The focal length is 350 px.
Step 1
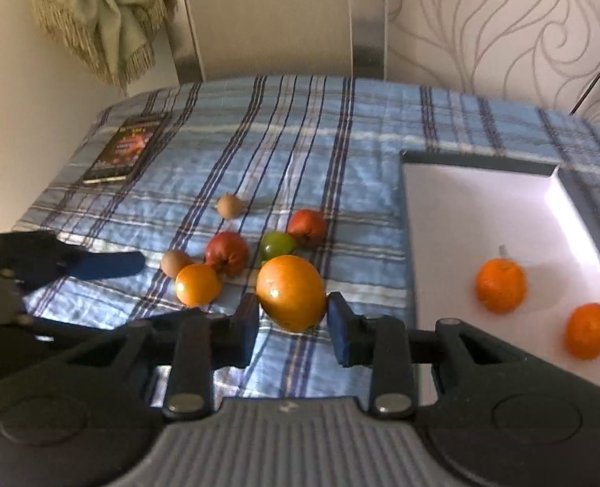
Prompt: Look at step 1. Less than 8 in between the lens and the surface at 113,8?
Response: No

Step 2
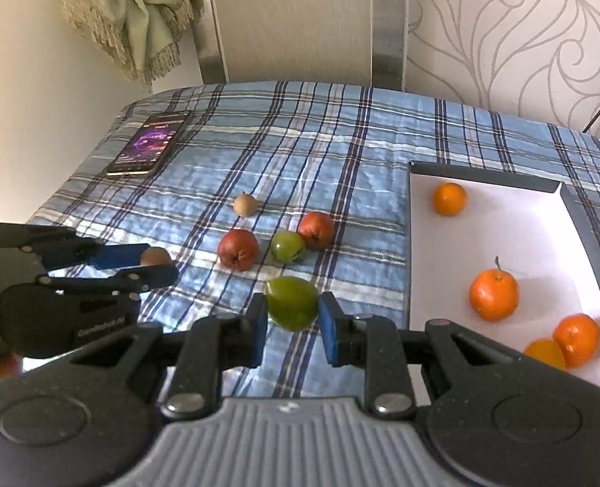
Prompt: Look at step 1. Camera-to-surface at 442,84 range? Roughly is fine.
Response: Roughly 23 in.

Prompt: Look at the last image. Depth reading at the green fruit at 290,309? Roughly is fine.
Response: That's 6 in.

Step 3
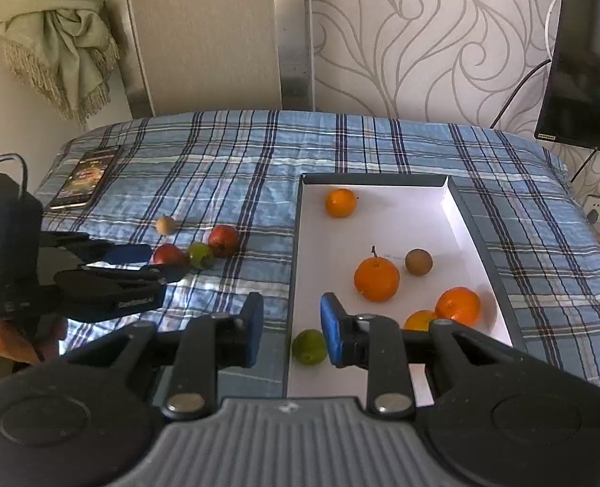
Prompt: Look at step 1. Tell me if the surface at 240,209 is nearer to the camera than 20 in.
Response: Yes

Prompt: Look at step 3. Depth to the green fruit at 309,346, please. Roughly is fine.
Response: About 10 in from the camera.

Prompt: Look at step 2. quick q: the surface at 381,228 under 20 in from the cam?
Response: Yes

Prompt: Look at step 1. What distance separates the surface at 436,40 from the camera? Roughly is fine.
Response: I'd estimate 20 in.

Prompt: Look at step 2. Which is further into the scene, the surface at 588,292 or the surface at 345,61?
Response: The more distant is the surface at 345,61.

